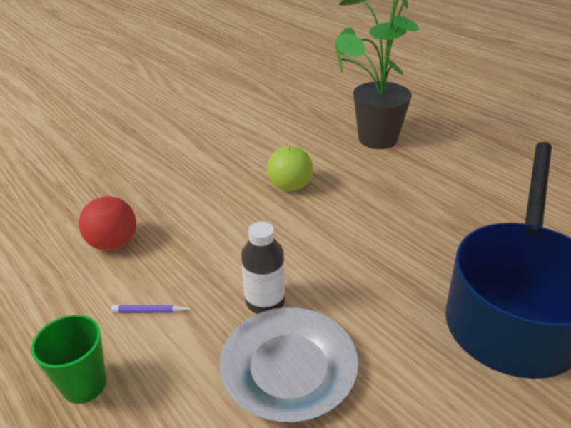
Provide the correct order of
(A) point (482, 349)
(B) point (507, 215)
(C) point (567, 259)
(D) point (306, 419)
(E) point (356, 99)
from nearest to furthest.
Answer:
(D) point (306, 419) < (A) point (482, 349) < (C) point (567, 259) < (B) point (507, 215) < (E) point (356, 99)

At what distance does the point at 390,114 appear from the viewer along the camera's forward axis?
972 millimetres

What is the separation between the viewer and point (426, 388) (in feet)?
2.055

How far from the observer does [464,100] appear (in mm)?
1178

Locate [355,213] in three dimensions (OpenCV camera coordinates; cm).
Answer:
(11.2, -0.1, 88.0)

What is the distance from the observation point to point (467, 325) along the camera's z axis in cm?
64.2

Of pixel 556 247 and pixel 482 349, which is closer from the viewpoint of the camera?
pixel 482 349

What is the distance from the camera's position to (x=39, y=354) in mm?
590

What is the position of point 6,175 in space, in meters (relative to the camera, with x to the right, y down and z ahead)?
(-0.495, -0.069, 0.985)

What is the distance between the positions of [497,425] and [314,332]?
0.225 meters

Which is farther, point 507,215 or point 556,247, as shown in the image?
point 507,215

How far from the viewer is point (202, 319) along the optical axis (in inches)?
28.07

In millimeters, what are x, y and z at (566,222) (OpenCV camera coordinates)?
(432, 13, 854)

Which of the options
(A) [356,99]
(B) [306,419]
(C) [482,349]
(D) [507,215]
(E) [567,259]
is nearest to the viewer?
(B) [306,419]

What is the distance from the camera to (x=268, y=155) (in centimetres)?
102.0

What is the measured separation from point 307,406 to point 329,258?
0.821 ft

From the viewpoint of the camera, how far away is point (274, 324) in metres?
0.691

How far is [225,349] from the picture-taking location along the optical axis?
65.7cm

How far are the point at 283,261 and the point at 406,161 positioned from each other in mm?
412

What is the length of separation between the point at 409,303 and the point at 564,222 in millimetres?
313

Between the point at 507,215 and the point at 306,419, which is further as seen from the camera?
the point at 507,215

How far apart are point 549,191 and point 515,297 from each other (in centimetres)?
27.6

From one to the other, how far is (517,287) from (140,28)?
1251 millimetres
